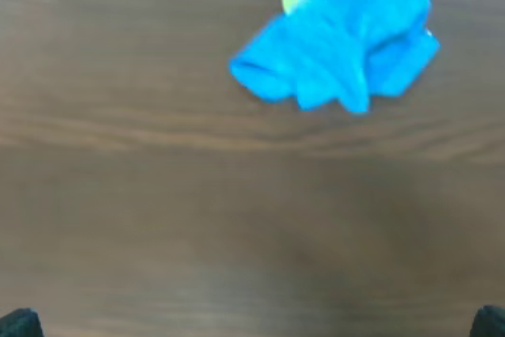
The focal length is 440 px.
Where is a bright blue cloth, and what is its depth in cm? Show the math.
Location: (345, 50)
Edges: (257, 96), (429, 6)
Size in pixels = sqrt((429 - 257)^2 + (96 - 6)^2) = 194 px
Physical size ≈ 18.8 cm
Depth = focal length * physical size / size in pixels = 440 * 18.8 / 194 = 42.6 cm
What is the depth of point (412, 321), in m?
0.320
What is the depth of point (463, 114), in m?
0.441
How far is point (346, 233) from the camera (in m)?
0.358
